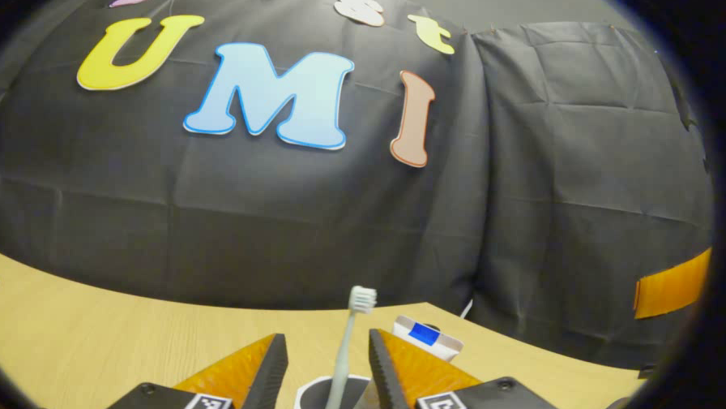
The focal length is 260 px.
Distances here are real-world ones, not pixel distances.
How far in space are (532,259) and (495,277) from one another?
178 mm

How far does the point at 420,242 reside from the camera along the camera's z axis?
876 mm

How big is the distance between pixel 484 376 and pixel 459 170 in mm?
815

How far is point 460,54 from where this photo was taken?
1.057 meters

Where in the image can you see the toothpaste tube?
(424, 335)

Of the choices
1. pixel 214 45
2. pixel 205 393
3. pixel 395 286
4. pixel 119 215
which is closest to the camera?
pixel 205 393

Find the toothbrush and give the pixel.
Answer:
[347,356]

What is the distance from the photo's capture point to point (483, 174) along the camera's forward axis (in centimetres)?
100.7

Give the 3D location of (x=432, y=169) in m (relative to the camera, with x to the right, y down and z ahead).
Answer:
(0.254, -0.146, 0.915)

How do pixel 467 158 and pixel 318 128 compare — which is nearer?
pixel 318 128

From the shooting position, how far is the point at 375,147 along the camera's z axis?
0.784 metres

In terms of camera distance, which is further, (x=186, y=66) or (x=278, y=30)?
(x=278, y=30)

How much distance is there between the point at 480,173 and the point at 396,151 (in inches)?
16.91

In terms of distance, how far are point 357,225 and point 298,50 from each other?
2.121ft

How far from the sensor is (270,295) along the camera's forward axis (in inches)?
23.61

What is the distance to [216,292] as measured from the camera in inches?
20.76

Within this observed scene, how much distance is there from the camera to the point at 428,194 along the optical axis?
89.9 cm

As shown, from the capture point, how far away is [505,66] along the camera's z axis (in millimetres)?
1011

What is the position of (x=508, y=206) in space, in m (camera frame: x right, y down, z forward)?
(0.599, 0.001, 0.944)
